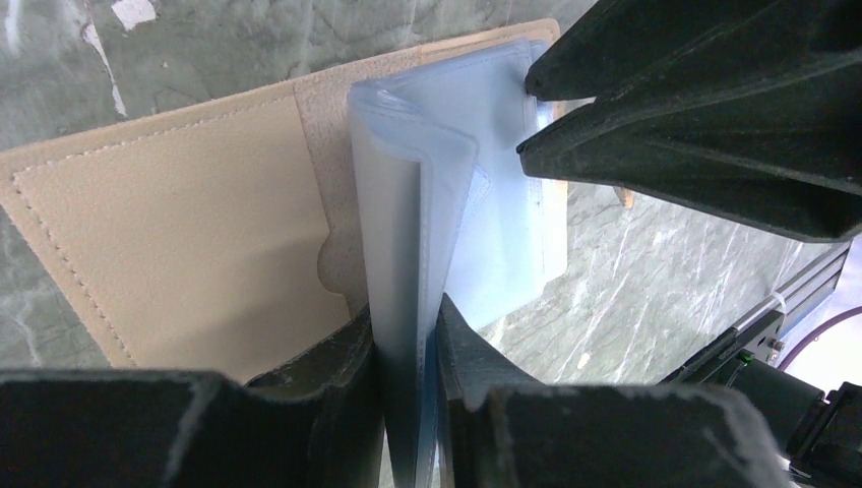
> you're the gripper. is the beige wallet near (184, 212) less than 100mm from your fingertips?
yep
